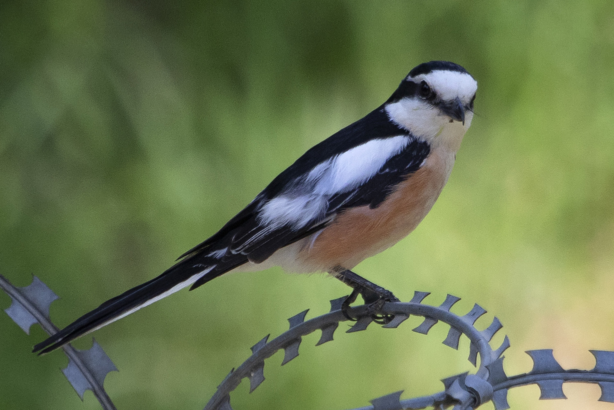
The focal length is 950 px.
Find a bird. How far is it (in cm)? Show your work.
Position in the image: (331, 199)
Endpoints: (39, 353), (472, 113)
Span in pixels = √((472 - 39)² + (353 - 113)²) = 495 px
Actual span ≈ 16.8 cm
Depth = focal length · actual span / span in pixels = 950 · 16.8 / 495 = 32.2 cm
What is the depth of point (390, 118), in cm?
34.0
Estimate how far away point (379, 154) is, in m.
0.325
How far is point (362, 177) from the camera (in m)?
0.322
